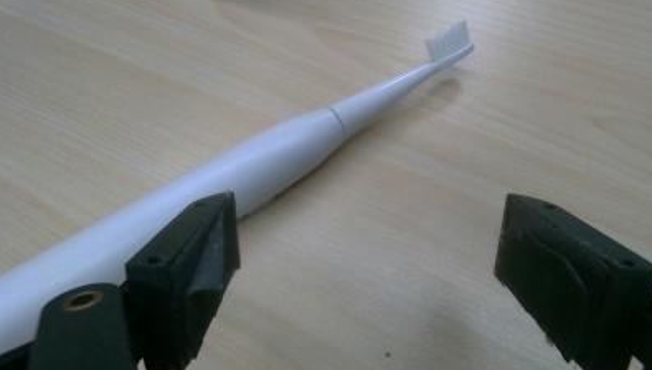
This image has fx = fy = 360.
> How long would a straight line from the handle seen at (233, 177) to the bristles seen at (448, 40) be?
11.5 cm
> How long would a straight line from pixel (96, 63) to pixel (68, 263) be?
12.6 cm
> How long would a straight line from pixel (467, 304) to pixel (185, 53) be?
18.4 cm
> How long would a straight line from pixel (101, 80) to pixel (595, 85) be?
25.1 cm
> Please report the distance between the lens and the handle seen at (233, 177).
13.4 cm
